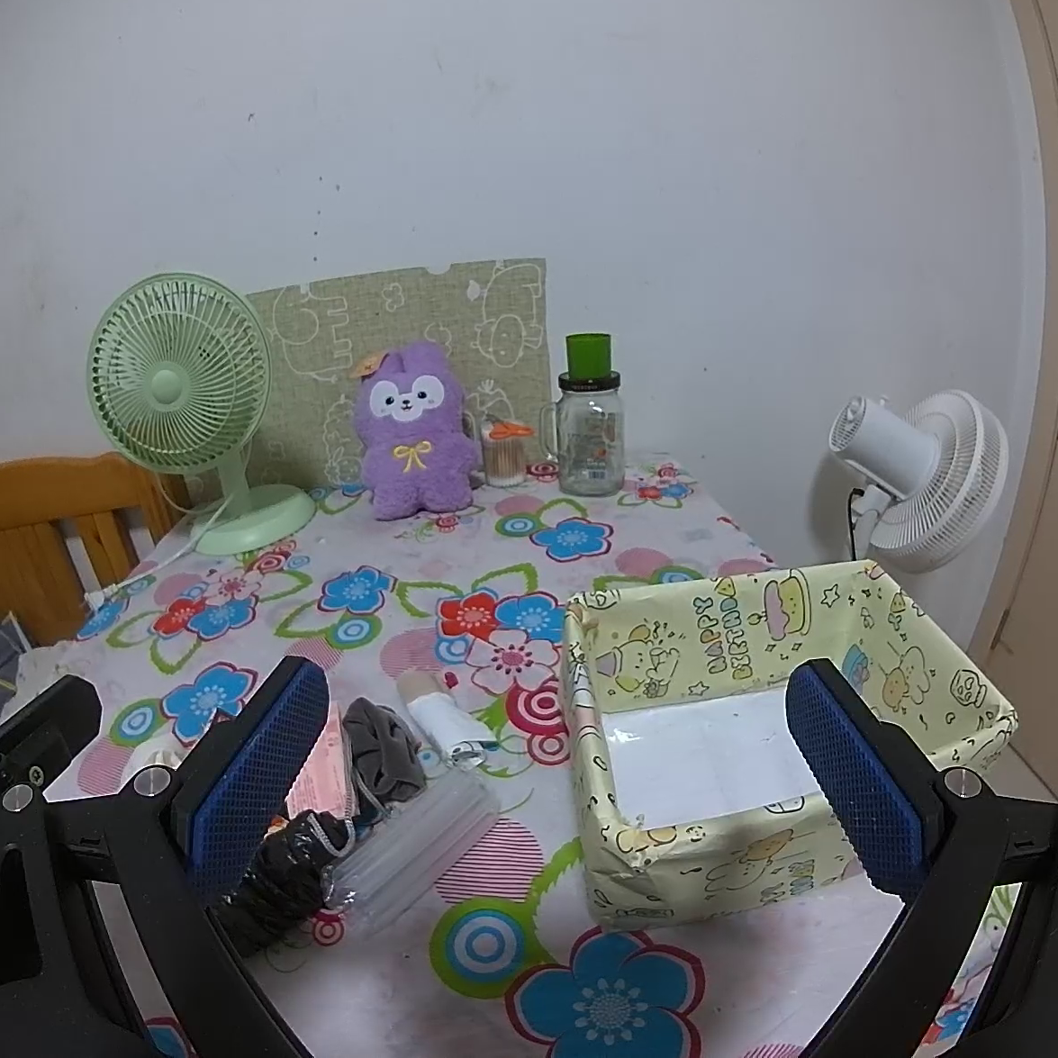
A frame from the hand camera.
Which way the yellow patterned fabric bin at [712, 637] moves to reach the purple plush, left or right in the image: left.
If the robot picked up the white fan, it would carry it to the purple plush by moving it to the left in the frame.
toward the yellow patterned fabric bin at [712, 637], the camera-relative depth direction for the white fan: closer
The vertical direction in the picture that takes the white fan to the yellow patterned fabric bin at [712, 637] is down.
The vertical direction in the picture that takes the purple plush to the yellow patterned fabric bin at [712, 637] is down.
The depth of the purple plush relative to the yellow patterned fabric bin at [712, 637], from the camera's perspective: farther.
